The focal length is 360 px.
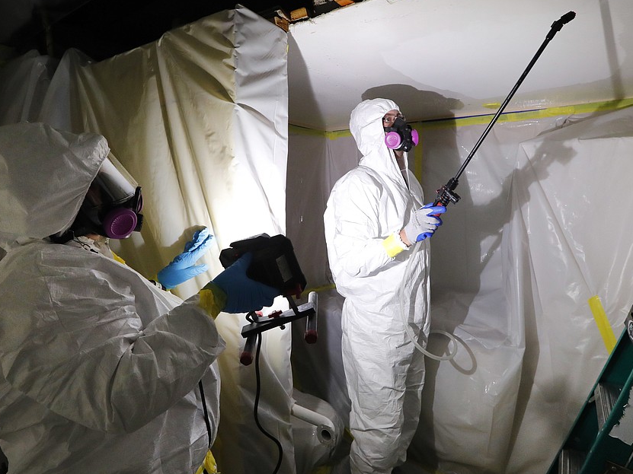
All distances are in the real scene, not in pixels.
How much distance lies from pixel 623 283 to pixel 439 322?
73cm

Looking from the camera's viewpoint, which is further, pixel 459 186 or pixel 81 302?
pixel 459 186

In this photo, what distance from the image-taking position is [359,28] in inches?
43.2

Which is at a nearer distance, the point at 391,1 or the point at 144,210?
the point at 391,1

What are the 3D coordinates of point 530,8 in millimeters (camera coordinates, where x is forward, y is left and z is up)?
(932, -567, 604)

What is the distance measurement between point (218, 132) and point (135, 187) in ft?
1.01

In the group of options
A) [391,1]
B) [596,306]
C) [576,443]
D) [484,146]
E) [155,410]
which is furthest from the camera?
[484,146]

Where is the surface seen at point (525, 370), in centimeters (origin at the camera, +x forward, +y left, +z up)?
(159, -94, -60)

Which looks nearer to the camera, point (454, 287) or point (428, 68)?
point (428, 68)

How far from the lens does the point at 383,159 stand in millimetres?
1492

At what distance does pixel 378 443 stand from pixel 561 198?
4.27 feet

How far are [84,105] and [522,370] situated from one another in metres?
2.06

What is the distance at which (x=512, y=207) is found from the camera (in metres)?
1.67

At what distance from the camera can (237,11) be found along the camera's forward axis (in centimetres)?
102

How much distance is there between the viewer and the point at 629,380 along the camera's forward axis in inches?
33.0

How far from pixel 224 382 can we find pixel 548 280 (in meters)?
1.37

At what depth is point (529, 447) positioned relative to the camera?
155cm

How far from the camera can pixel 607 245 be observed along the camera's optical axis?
1345mm

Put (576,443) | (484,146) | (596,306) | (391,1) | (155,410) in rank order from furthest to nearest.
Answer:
(484,146) > (596,306) > (576,443) > (391,1) > (155,410)

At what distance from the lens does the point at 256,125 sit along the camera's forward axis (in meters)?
1.09

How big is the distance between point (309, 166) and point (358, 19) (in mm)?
1323

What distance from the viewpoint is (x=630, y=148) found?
1356mm

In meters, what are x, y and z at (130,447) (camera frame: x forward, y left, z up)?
(0.79, 0.40, -0.46)
